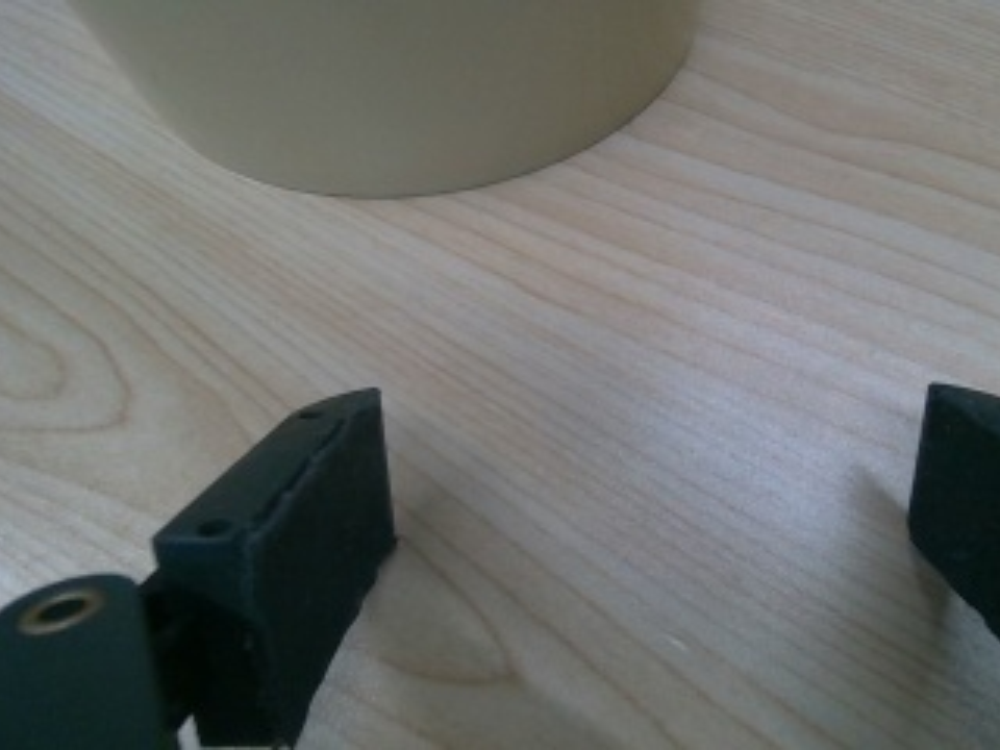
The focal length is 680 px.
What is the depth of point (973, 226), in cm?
13.0
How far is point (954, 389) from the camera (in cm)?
8.4
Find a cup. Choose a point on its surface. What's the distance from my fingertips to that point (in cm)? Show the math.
Where the fingertips would meet: pixel (646, 414), depth ≈ 11.2 cm
Cup: pixel (342, 98), depth ≈ 11.3 cm
Ahead = object depth - fingertip depth = 11.3 - 11.2 = 0.1 cm
Right of the fingertips ≈ -5.1 cm
Down from the fingertips ≈ -5.3 cm
Total distance = √(ahead² + right² + down²) = √(0.1² + (-5.1)² + (-5.3)²) = 7.4 cm
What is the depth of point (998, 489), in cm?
7.3
